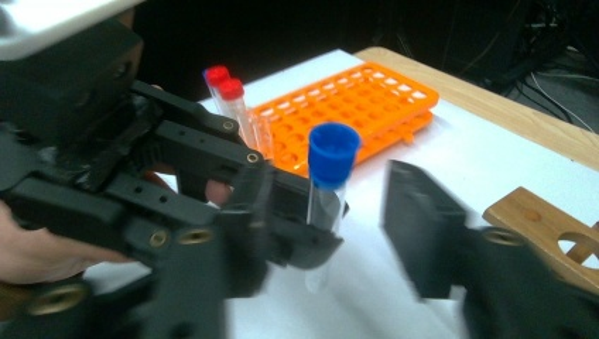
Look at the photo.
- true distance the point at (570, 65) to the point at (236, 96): 209.8 cm
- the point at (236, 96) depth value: 26.7 cm
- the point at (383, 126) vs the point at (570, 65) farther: the point at (570, 65)
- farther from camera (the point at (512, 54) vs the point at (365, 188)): the point at (512, 54)
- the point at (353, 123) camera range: 33.1 cm
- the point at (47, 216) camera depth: 10.8 cm
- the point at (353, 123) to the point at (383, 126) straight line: 3.1 cm
